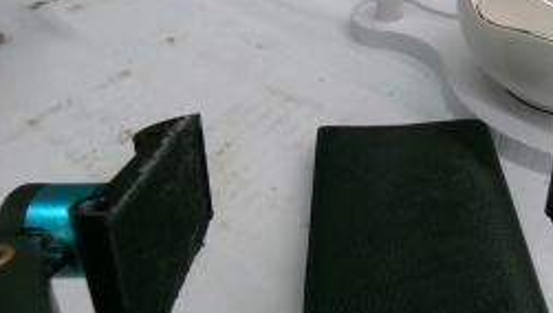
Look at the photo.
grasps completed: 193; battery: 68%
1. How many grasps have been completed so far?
193 grasps
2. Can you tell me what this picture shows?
A black gripper jaw with a teal part behind it is beside a dark, leathery rectangular item on a scuffed white surface, with a white bowl-like object on a pale wavy-edged base at the top right.
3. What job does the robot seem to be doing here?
It may be getting ready to grasp something on the table, though no grasp is under way yet.
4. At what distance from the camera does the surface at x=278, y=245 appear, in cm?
Roughly 23.1 cm
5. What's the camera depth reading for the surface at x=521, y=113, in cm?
Roughly 25.4 cm
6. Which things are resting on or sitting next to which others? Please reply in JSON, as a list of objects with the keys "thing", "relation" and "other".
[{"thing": "dark leathery rectangular item", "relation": "on", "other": "white surface"}, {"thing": "white bowl-like object", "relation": "on", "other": "pale wavy-edged base"}, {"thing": "black gripper jaw", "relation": "next to", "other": "dark leathery rectangular item"}]
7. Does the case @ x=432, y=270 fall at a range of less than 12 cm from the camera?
No
